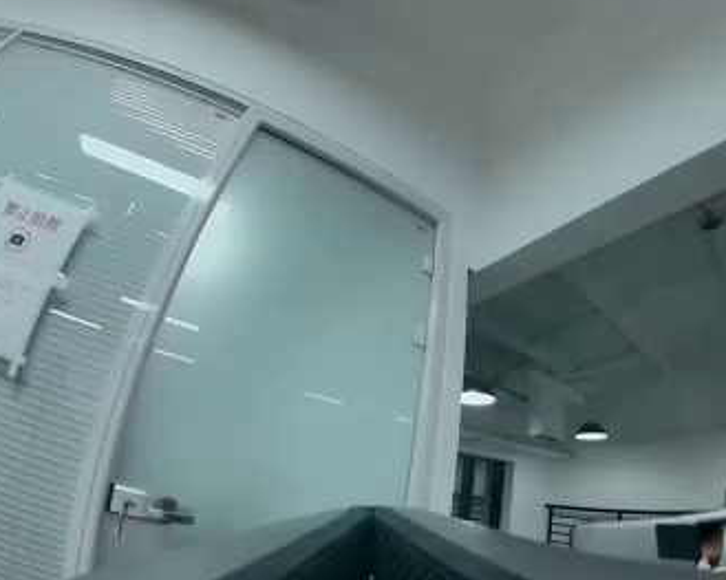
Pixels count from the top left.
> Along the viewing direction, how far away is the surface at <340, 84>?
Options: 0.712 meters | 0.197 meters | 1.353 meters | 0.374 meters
1.353 meters
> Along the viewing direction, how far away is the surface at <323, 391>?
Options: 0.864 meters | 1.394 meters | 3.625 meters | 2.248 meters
0.864 meters
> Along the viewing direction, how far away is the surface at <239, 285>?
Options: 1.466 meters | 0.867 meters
0.867 meters
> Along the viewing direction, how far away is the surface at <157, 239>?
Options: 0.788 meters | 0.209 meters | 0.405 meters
0.788 meters
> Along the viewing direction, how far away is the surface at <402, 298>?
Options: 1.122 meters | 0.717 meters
1.122 meters
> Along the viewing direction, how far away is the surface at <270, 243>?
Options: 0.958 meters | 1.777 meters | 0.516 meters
0.958 meters
